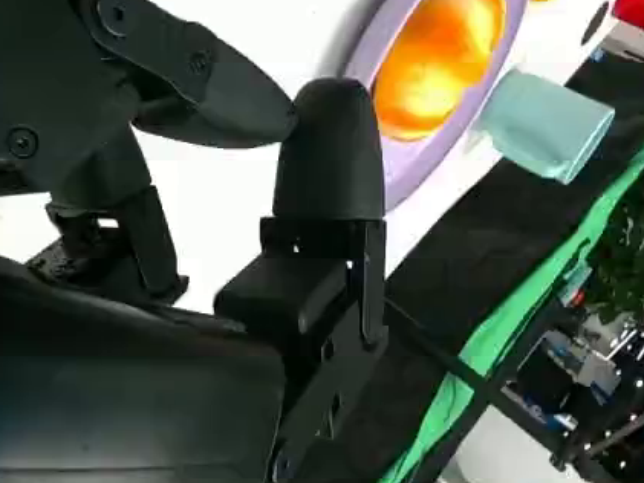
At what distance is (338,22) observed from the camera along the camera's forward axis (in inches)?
11.02

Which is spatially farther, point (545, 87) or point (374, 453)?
point (374, 453)

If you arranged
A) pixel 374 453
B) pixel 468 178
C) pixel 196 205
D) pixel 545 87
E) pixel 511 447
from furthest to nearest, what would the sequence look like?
pixel 511 447 → pixel 374 453 → pixel 468 178 → pixel 545 87 → pixel 196 205

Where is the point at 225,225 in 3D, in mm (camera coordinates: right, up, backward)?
(-50, 8, -308)

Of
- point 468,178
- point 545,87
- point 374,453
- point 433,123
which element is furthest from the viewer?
point 374,453

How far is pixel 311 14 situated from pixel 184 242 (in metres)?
0.121

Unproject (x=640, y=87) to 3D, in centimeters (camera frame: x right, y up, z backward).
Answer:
(57.4, 27.9, -108.8)

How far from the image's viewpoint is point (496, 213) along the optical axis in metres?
1.007

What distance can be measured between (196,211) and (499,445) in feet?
5.318

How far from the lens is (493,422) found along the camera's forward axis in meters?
1.719

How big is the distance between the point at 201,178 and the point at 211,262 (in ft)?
0.215

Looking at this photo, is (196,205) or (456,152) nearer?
(196,205)

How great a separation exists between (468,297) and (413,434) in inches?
8.97

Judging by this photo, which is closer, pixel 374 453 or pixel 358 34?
pixel 358 34

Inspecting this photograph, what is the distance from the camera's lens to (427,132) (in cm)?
34.2

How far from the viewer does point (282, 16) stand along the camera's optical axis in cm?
24.4

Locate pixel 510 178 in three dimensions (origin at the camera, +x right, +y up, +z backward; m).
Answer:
(0.319, 0.109, -1.030)

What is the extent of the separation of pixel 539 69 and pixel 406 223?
0.752 ft

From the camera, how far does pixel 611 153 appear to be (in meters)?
1.045

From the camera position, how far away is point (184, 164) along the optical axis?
25.1cm

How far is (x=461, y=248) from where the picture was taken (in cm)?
98.5

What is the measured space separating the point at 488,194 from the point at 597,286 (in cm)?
352.1

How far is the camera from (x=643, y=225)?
3.870 m
